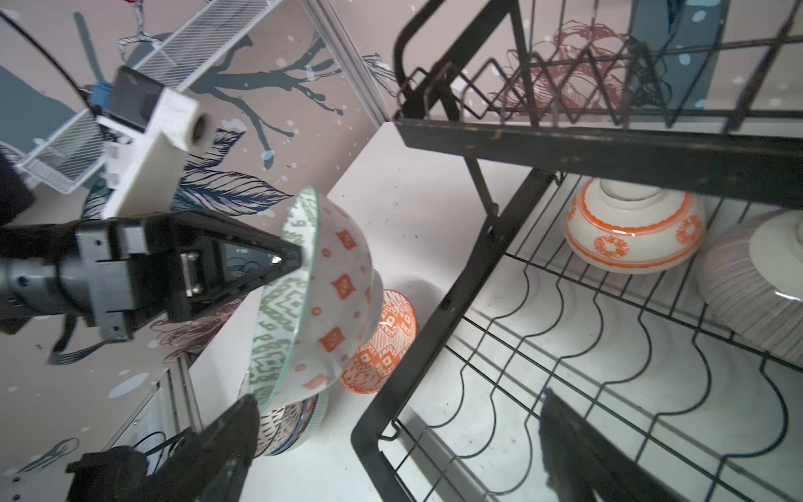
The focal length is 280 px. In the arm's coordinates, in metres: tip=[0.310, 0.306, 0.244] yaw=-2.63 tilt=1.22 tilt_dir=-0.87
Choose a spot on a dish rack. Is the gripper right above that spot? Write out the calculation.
Dish rack: at (542, 328)
Where the gripper would land: (513, 467)
Offset right in the image ≈ 0.058 m
Offset up in the image ≈ 0.108 m
Image right, in the arm's axes = (cos(yaw), sin(yaw)) = (cos(-2.63), sin(-2.63)) = (-0.872, -0.490)
Image up, in the arm's axes = (-sin(yaw), cos(yaw)) = (0.490, -0.872)
Move = offset right × image right + offset up × image up = 0.058 × (-0.872, -0.490) + 0.108 × (0.490, -0.872) = (0.002, -0.123) m
Goal = tip + move = (0.310, 0.306) + (0.002, -0.123) = (0.312, 0.183) m
Distance to move = √(0.002² + (-0.123)²) = 0.123 m
Lined up (within 0.02 m)? 0.123 ≥ 0.02, so no
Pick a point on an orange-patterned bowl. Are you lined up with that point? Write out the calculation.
Orange-patterned bowl: at (377, 358)
Where the gripper would land: (513, 467)
Offset right in the image ≈ -0.145 m
Offset up in the image ≈ 0.116 m
Image right, in the arm's axes = (cos(yaw), sin(yaw)) = (cos(-2.63), sin(-2.63)) = (-0.872, -0.490)
Image up, in the arm's axes = (-sin(yaw), cos(yaw)) = (0.490, -0.872)
Move = offset right × image right + offset up × image up = -0.145 × (-0.872, -0.490) + 0.116 × (0.490, -0.872) = (0.183, -0.030) m
Goal = tip + move = (0.310, 0.306) + (0.183, -0.030) = (0.493, 0.276) m
Distance to move = √(0.183² + (-0.030)²) = 0.185 m
Lined up (within 0.02 m)? 0.185 ≥ 0.02, so no
